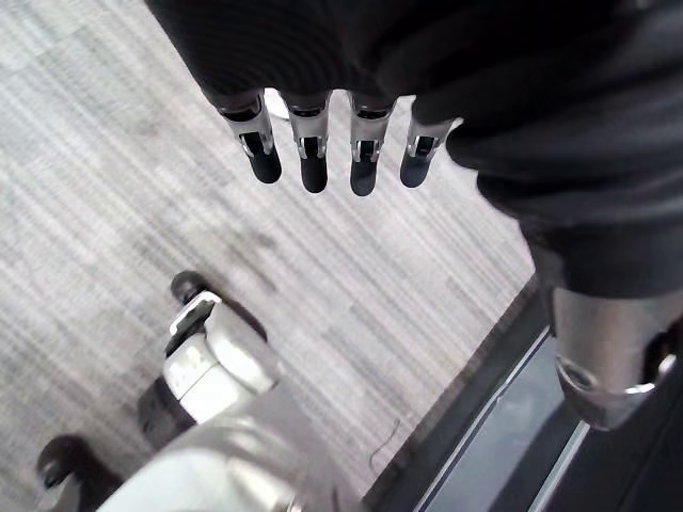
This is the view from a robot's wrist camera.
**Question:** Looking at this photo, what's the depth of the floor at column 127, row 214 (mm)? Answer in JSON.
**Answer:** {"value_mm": 511}

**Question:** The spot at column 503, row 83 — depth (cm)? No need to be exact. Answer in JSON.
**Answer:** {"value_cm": 5}

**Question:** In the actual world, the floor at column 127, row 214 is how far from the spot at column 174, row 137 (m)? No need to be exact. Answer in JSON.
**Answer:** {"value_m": 0.15}

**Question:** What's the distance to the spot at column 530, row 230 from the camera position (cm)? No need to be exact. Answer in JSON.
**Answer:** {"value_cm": 7}

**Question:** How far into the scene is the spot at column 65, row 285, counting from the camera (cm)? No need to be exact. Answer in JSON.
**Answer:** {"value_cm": 48}

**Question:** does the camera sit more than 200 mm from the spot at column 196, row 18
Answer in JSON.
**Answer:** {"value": false}

